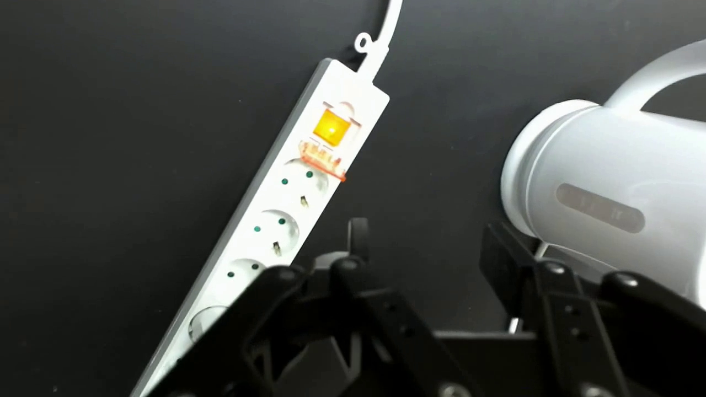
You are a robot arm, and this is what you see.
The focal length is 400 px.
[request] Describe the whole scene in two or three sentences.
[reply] A white power strip with a lit yellow-orange switch lies diagonally on a dark surface, its cord running off the top of the picture. To the right is a white kettle-like appliance with a handle, lying on its side or seen at an angle. Black gripper parts fill the bottom of the view.
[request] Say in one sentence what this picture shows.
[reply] A black gripper is above a dark surface holding a white power strip with a glowing switch and a white kettle.
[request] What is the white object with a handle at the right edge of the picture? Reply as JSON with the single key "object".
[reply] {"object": "electric kettle"}
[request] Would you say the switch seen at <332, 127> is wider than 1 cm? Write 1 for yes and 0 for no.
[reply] 1
